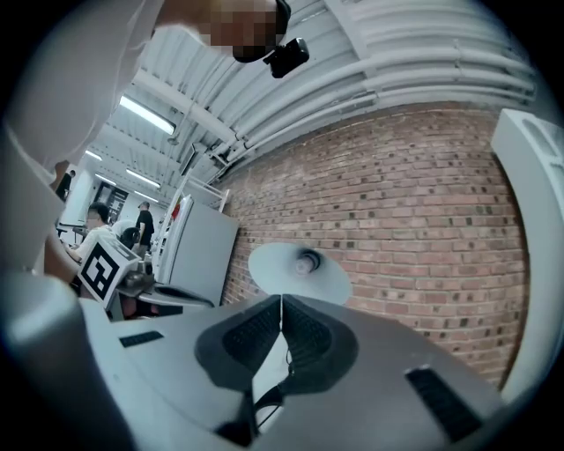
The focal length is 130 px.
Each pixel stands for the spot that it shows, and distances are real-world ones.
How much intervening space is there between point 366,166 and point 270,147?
1194mm

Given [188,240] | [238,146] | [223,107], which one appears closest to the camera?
[188,240]

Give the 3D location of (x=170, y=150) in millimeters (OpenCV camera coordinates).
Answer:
(-2265, -1501, 2001)

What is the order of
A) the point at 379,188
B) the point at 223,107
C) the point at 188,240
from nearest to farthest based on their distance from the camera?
1. the point at 379,188
2. the point at 188,240
3. the point at 223,107

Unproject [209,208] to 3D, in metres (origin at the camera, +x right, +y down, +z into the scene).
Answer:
(-0.650, -0.143, 1.085)

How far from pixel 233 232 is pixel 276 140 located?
47.09 inches

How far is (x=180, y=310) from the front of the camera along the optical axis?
13.0cm

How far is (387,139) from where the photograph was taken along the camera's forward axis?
675 mm

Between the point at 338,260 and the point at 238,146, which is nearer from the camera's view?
the point at 338,260

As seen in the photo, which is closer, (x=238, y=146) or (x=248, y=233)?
(x=248, y=233)

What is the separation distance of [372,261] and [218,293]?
123.3cm

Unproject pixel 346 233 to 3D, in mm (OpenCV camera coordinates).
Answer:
(359, 53, 707)

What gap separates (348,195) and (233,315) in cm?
84.9

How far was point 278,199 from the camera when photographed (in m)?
1.130

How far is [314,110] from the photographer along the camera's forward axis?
111.9 centimetres

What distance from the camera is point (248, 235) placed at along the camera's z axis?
4.031 ft

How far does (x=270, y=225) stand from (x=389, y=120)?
1.266 m

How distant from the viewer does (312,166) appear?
1008mm

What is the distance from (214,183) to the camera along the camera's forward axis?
240.1 cm

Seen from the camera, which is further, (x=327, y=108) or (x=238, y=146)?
(x=238, y=146)

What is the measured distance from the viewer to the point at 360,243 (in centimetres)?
64.6

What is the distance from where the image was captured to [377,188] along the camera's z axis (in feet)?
2.170

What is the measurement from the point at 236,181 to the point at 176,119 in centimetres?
147.9
